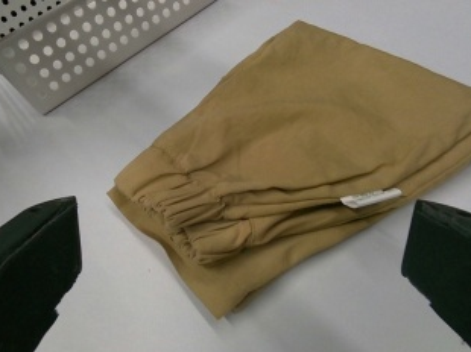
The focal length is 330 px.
Distance of the garment located at x=310, y=152 relative to the basket located at x=75, y=46, in meters? about 0.257 m
the garment or the basket nearer to camera the garment
What's the garment's width, in meters? about 0.219 m
